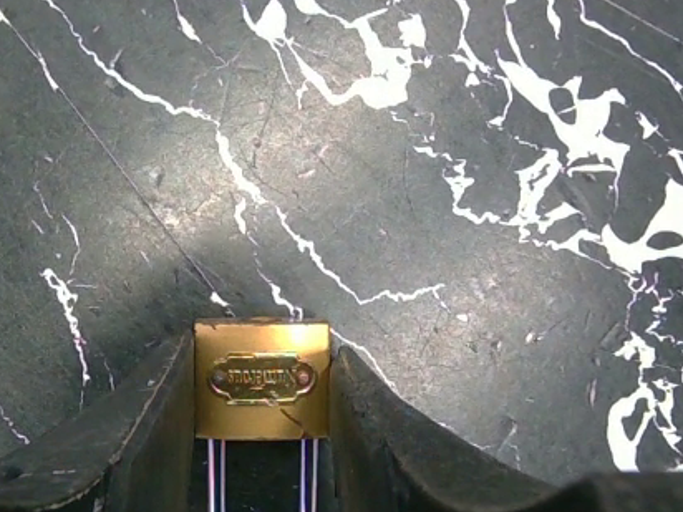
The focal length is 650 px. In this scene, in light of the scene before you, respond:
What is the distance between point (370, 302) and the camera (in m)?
0.156

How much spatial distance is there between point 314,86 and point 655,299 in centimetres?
10.0

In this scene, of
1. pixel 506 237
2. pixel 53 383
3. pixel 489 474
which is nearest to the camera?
pixel 489 474

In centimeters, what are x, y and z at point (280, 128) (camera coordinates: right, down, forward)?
(-1.4, -3.0, 15.3)

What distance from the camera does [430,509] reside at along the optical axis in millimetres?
59

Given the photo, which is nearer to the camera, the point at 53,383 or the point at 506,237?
the point at 53,383

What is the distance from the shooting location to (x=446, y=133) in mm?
161

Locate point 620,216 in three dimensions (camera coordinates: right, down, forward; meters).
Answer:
(0.069, -0.010, 0.169)

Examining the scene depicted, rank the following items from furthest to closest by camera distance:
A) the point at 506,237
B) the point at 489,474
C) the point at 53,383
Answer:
the point at 506,237 → the point at 53,383 → the point at 489,474

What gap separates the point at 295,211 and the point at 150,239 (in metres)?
0.034

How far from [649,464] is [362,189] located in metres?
0.100

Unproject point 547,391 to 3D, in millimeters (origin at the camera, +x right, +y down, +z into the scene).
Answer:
(50, 34, 165)

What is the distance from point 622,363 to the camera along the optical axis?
0.554 ft

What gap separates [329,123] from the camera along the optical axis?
155 millimetres

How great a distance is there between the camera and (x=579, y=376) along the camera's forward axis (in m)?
0.166

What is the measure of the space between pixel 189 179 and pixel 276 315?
0.123ft

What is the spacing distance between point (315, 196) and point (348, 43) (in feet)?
0.122

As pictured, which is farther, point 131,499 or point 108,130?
point 108,130

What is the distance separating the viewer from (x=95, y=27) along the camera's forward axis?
145mm

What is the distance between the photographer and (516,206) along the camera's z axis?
16.4 cm

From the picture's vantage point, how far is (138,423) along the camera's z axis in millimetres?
93

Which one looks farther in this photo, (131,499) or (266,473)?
(266,473)

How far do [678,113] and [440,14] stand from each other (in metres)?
0.066
